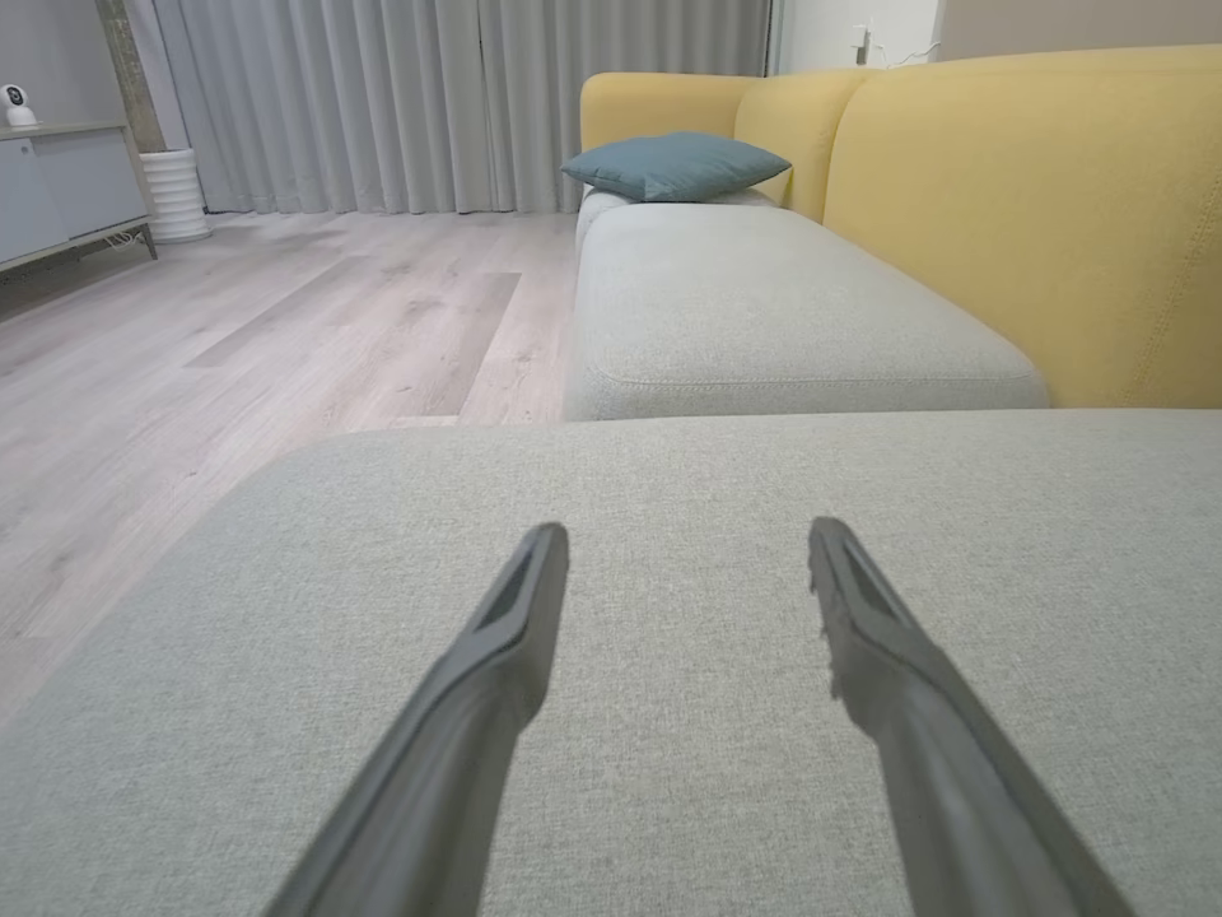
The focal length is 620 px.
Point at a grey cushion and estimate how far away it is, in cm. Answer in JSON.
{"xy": [1220, 638], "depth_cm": 28.6}
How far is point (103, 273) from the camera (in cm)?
223.1
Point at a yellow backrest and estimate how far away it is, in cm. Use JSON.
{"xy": [1162, 201], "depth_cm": 61.4}
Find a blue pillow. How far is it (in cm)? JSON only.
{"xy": [688, 167], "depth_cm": 161.5}
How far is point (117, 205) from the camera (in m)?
2.196
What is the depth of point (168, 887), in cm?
19.8
